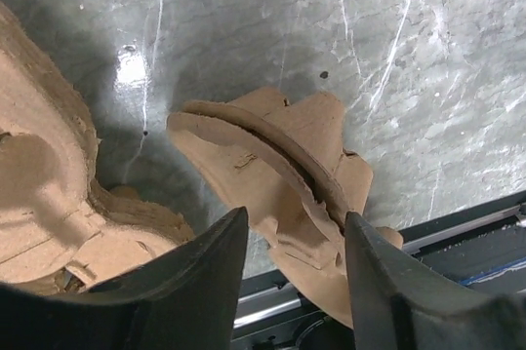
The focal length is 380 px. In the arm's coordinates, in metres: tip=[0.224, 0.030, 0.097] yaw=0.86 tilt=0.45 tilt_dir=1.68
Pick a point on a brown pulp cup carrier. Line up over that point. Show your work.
Brown pulp cup carrier: at (63, 224)
Going straight down, the gripper lands at: (253, 123)
Error right in the image ≈ -0.091 m
Error up in the image ≈ -0.009 m
Image right, in the arm's axes = (cos(yaw), sin(yaw)) = (cos(0.86), sin(0.86)) = (0.652, 0.758)
Image up, in the arm's axes = (-sin(yaw), cos(yaw)) = (-0.758, 0.652)
Move = error right · image right + error up · image up = -0.091 · (0.652, 0.758) + (-0.009) · (-0.758, 0.652) = (-0.053, -0.075) m
New position = tip + move = (0.224, 0.030) + (-0.053, -0.075) = (0.171, -0.045) m
Length of the move = √((-0.053)² + (-0.075)²) = 0.092 m
Lined up to begin with (within 0.02 m)? 0.092 ≥ 0.02, so no
